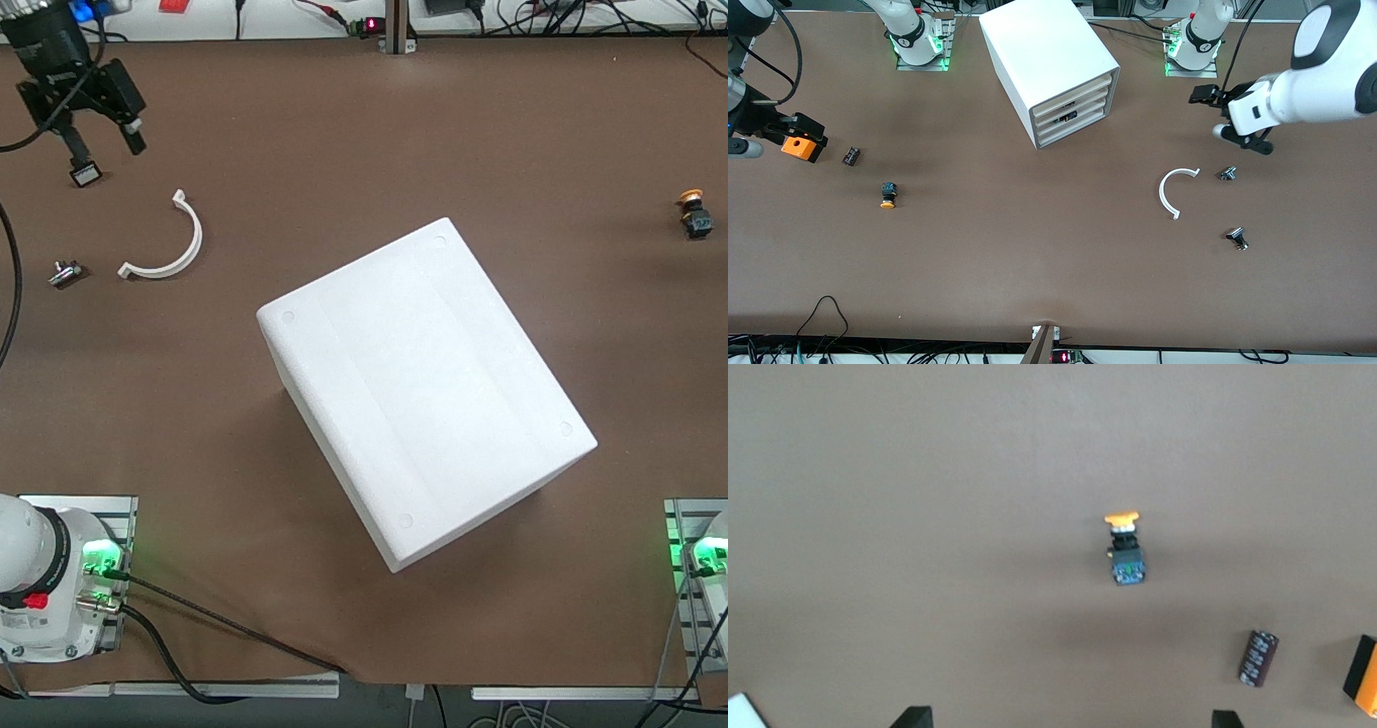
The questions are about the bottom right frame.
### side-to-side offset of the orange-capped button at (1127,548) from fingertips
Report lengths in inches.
My estimate is 1.4 in right.

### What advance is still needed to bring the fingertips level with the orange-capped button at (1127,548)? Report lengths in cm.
37.5 cm or so.

